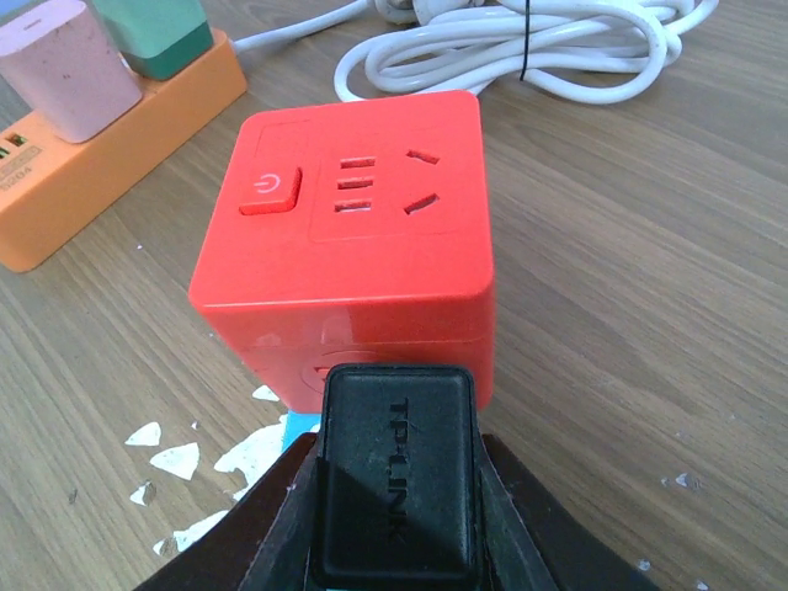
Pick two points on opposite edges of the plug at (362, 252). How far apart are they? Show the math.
Actual size: about 5.7 cm
Edges: (198, 260), (492, 247)
Apparent size = sqrt((492 - 198)^2 + (260 - 247)^2) = 294 px
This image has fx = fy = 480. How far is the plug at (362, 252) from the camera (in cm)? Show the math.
Depth = focal length * actual size / apparent size = 480 * 5.7 / 294 = 9.3 cm
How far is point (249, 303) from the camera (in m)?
0.089
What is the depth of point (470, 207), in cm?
9.5
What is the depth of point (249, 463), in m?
0.164
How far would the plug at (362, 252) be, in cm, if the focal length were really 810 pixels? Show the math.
Depth = focal length * actual size / apparent size = 810 * 5.7 / 294 = 15.7 cm
